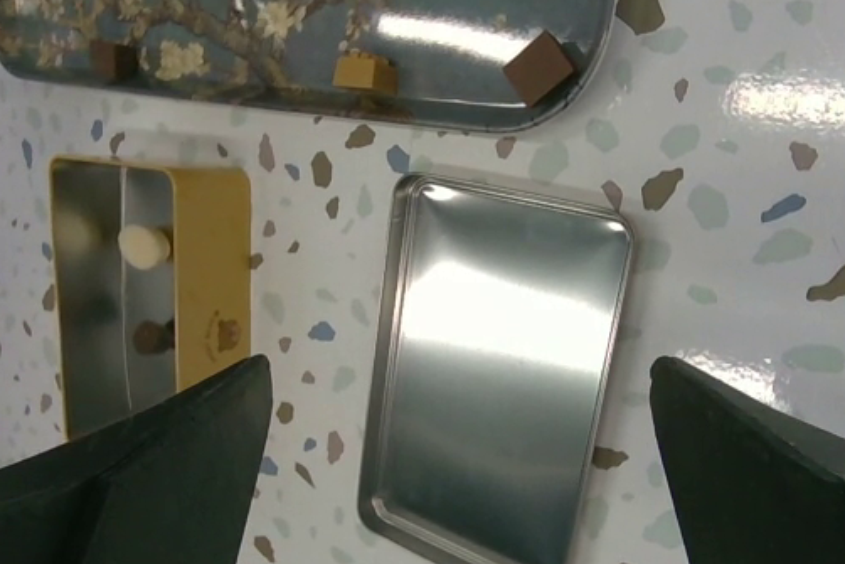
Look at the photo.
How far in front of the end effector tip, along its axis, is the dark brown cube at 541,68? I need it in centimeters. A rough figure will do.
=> That'd be 15cm.
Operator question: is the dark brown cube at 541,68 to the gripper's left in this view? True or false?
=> false
